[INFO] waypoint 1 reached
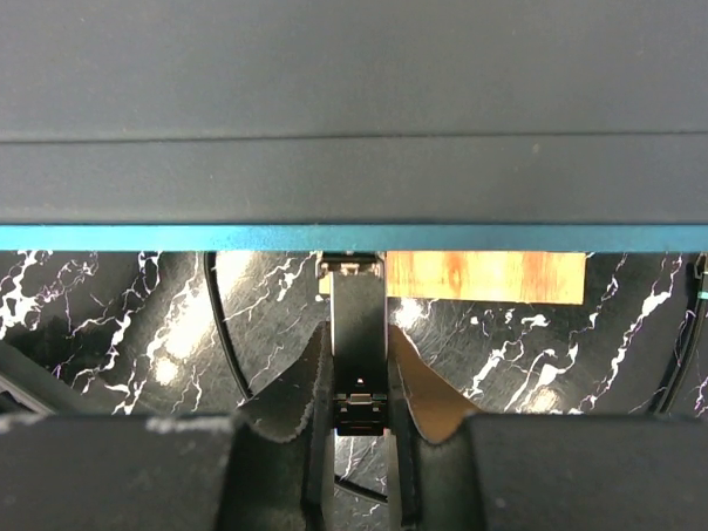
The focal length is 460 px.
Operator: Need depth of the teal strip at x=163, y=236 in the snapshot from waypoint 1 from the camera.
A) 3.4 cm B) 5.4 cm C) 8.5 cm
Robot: C
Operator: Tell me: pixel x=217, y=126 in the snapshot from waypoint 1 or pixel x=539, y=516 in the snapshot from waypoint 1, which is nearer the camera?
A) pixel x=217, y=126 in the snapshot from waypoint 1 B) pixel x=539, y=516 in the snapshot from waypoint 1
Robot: B
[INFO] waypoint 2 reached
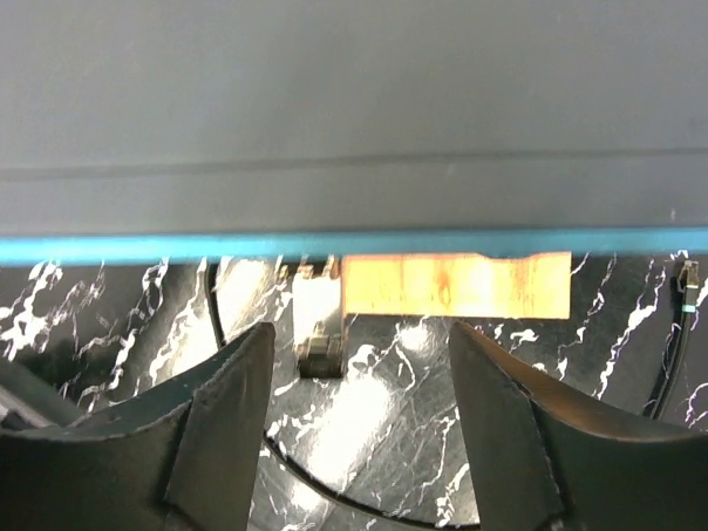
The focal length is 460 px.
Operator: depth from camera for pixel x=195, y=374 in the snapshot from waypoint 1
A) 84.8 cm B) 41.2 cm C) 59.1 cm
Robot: B
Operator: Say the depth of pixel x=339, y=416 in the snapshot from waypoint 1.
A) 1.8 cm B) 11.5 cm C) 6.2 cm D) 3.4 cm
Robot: B
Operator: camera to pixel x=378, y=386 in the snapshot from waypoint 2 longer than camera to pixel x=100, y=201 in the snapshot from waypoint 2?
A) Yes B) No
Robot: A
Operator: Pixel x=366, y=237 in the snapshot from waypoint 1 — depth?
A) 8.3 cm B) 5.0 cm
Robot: A
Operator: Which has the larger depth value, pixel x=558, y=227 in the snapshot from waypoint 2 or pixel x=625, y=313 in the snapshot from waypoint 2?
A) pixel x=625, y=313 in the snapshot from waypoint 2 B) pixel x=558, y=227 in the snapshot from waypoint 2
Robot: A
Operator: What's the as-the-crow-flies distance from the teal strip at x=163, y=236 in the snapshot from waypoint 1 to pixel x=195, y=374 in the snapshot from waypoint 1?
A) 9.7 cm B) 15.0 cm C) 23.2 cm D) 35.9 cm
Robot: D
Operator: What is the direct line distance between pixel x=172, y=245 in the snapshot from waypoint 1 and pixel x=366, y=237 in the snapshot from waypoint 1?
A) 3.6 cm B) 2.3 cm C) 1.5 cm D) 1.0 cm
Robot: A
